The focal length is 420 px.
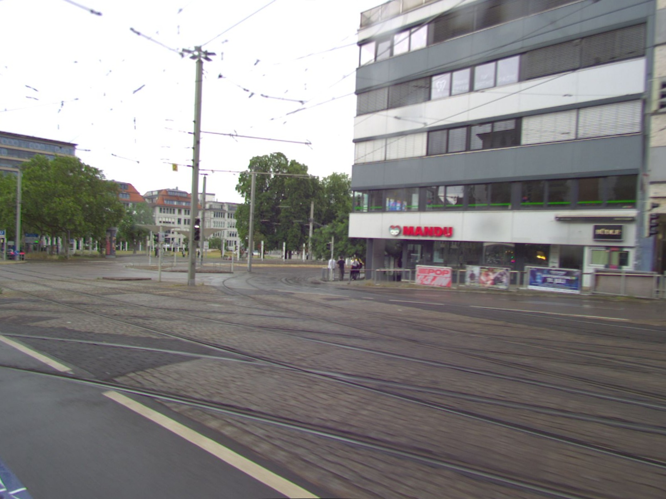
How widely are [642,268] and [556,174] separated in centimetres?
599

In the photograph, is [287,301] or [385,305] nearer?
[385,305]

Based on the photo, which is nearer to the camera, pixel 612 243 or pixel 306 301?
pixel 306 301

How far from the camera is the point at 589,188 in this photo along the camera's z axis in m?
23.6

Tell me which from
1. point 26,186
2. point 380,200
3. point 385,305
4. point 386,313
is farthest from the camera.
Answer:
point 26,186

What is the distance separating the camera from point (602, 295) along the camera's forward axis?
632 inches

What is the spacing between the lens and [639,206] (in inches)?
702

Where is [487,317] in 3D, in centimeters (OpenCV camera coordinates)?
(344, 148, 944)

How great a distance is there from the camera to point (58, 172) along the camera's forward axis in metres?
58.2

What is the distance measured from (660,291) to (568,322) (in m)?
8.89

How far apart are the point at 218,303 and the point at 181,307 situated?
1.53 m

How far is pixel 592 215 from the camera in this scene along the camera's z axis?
61.3 ft

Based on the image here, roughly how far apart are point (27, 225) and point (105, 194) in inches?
567

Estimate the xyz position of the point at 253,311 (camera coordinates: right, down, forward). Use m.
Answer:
(-1.99, 1.50, 10.28)

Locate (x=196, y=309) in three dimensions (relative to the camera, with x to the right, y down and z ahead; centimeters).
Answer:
(-351, 150, 1052)

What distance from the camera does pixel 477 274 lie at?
18.9 meters

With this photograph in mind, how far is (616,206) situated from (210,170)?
60.7 ft

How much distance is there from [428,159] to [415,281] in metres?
7.25

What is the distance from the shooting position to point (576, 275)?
16.5 meters

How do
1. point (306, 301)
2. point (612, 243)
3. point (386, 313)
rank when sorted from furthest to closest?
point (612, 243)
point (306, 301)
point (386, 313)

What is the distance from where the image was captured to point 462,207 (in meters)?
22.7

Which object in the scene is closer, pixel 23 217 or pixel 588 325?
pixel 588 325

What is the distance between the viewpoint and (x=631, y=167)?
18.0 meters
